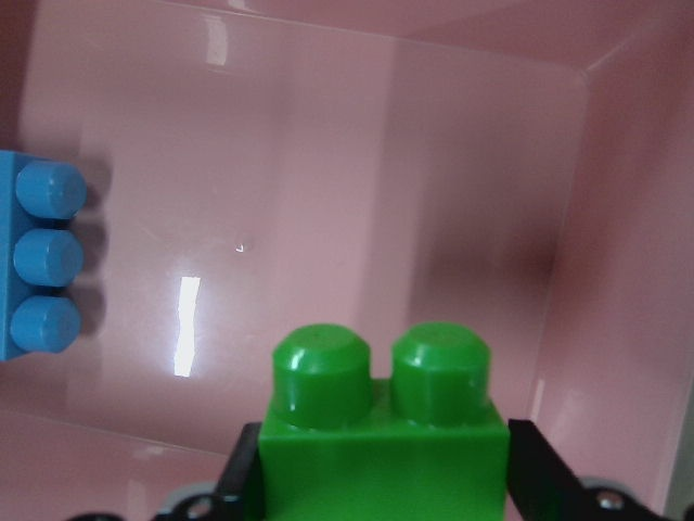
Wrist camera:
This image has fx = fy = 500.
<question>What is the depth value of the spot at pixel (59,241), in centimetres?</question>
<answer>23.7</answer>
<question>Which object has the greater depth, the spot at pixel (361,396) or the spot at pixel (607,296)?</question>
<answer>spot at pixel (607,296)</answer>
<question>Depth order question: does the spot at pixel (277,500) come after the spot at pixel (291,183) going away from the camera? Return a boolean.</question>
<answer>False</answer>
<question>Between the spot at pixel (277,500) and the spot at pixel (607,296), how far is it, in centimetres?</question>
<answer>15.1</answer>
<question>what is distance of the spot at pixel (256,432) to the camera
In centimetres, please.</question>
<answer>14.1</answer>
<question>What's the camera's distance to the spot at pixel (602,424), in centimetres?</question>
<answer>19.5</answer>
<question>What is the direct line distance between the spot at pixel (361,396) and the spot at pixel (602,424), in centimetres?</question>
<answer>11.4</answer>
